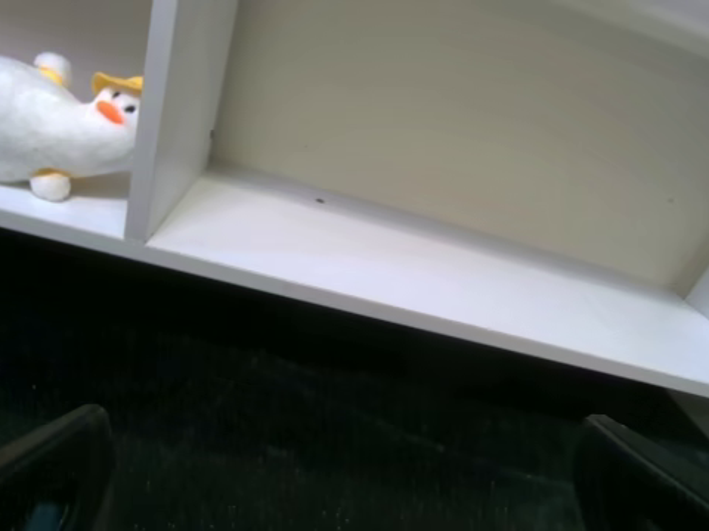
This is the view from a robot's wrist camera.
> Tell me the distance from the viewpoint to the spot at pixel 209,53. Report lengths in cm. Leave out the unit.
36.2
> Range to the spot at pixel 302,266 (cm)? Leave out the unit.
34.2
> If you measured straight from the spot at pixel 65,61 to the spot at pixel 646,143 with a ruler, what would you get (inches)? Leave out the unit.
21.3
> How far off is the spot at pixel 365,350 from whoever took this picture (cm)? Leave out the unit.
43.9
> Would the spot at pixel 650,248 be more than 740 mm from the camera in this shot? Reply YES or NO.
NO
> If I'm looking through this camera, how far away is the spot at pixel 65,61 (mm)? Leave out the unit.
342
